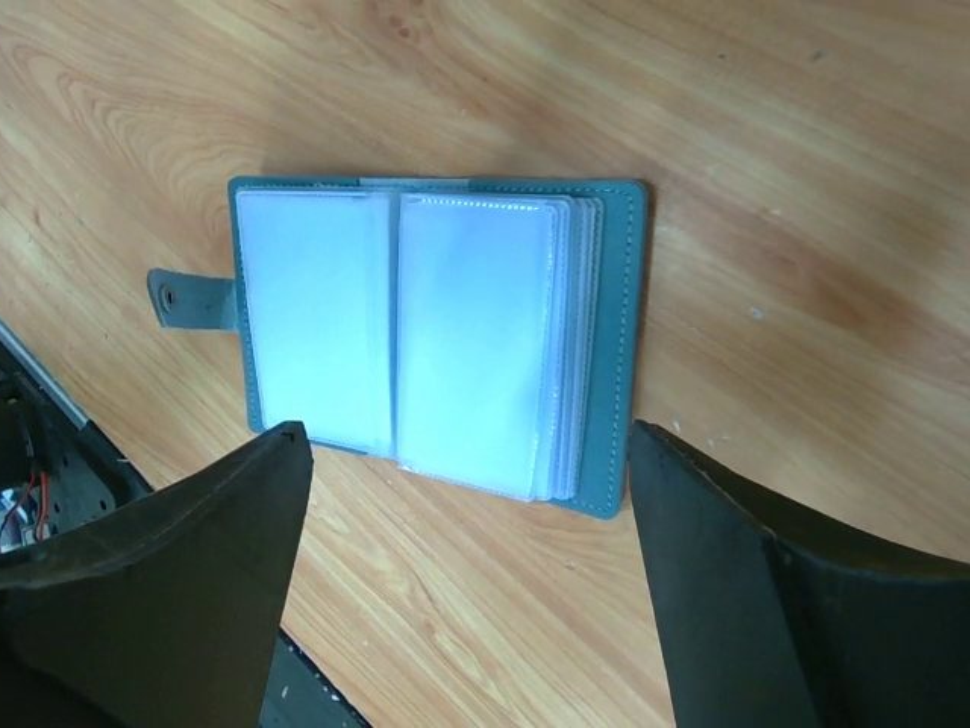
Q: Grasp planning: width of the card holder seen at (432, 296)?
1) 9.9 centimeters
2) 14.8 centimeters
A: 1)
Q: Tell me the distance between the camera and the card holder seen at (432, 296).
1) 21.3 centimeters
2) 10.7 centimeters
A: 1)
